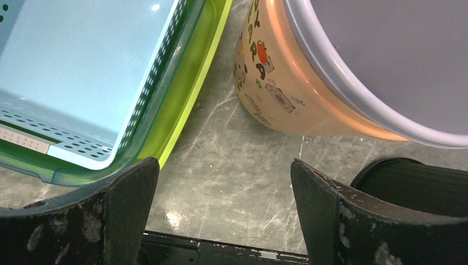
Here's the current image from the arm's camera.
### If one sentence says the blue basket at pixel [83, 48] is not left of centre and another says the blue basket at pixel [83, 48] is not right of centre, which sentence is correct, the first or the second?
The second

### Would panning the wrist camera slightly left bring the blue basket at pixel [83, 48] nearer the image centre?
Yes

